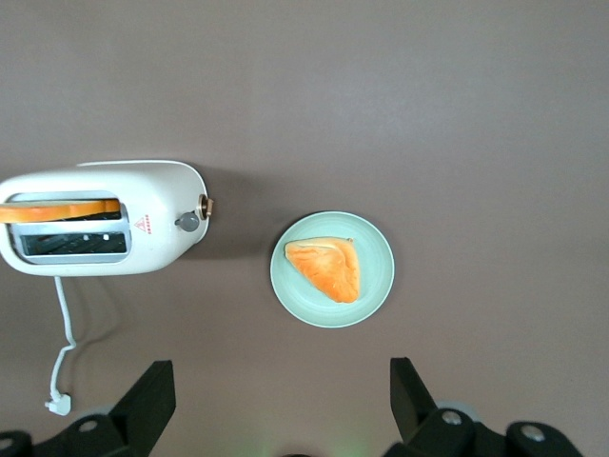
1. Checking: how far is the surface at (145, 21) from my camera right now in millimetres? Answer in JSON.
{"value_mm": 529}
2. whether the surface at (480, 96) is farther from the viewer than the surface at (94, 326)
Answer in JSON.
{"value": false}
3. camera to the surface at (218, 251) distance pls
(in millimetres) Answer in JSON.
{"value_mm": 610}
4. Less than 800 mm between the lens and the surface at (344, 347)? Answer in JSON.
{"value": true}
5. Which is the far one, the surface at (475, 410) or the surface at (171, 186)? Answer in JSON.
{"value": "surface at (475, 410)"}
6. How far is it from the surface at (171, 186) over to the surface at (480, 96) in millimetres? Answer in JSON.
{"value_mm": 463}
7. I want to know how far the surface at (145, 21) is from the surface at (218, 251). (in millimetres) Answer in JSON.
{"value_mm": 361}
